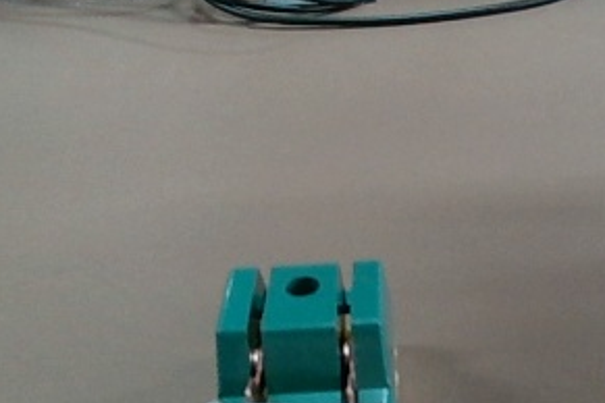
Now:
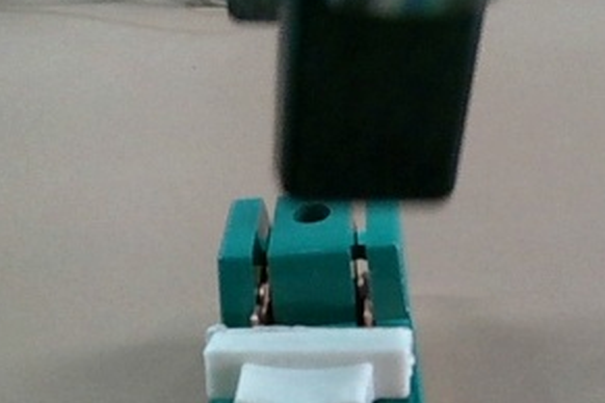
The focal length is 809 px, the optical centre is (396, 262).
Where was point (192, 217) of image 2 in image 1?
[193, 255]
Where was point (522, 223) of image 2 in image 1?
[505, 271]
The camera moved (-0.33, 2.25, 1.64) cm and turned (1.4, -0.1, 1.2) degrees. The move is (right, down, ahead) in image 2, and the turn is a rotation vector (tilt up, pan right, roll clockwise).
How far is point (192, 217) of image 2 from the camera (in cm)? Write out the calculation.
In image 1: (193, 255)
Lens distortion: small
Without the rotation = (193, 255) rotated by (-1.4, 0.1, -1.2) degrees = (195, 279)
Disparity in y = 279 - 217 = 62 px
Pixels from centre = 279 - 262 = 17 px
Depth = (focal length * move down - pixels from centre * move ahead) / disparity = (809 * 2.25 - 17 * 1.64) / 62 = (1820.25 - 27.88) / 62 = 1792.37 / 62 = 28.9 cm
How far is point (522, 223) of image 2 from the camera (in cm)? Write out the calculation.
In image 1: (505, 271)
Lens distortion: small
Without the rotation = (505, 271) rotated by (-1.4, 0.1, -1.2) degrees = (507, 288)
Disparity in y = 288 - 223 = 65 px
Pixels from centre = 288 - 262 = 26 px
Depth = (focal length * move down - pixels from centre * move ahead) / disparity = (809 * 2.25 - 26 * 1.64) / 65 = (1820.25 - 42.64) / 65 = 1777.61 / 65 = 27.3 cm
